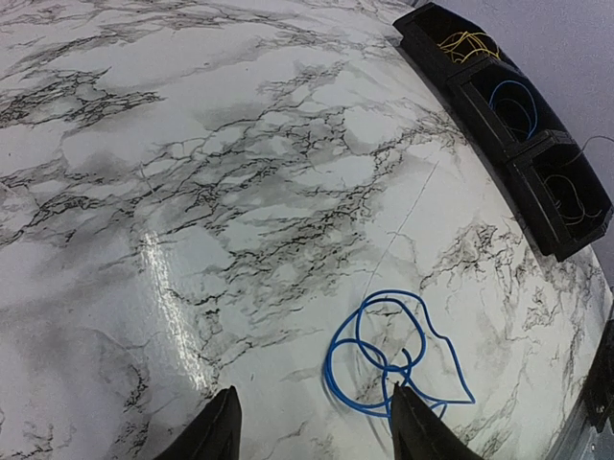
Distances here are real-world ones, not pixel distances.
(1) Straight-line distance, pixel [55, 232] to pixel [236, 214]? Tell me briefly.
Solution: I'd say 10.2 cm.
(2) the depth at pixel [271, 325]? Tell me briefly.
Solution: Maybe 15.8 cm.
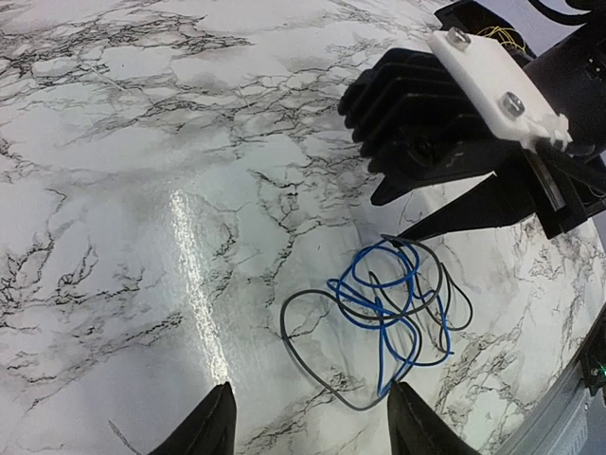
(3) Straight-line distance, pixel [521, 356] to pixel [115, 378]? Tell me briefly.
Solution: I'd say 30.3 cm.
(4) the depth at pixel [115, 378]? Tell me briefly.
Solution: Maybe 12.4 cm.
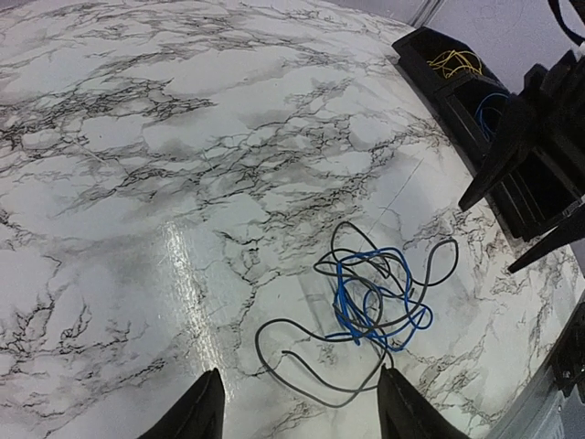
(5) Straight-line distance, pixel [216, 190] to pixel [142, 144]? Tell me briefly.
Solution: I'd say 7.6 cm.
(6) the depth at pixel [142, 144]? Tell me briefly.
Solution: Maybe 22.4 cm.
